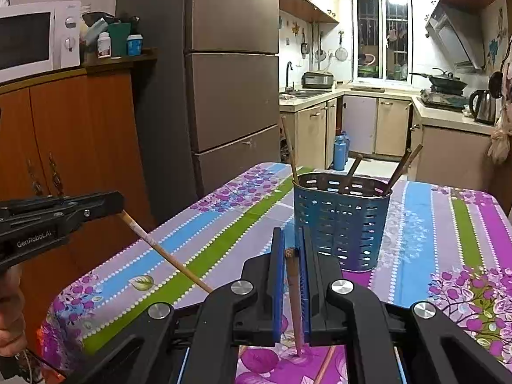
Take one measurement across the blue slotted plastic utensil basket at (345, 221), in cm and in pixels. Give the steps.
Physical span ~ 14.6 cm
Edge pixels: (294, 212), (383, 228)
Apparent span = sqrt((383 - 294)**2 + (228 - 212)**2) = 90 px
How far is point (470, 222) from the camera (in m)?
0.52
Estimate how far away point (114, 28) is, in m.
0.72
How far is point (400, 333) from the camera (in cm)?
6.4
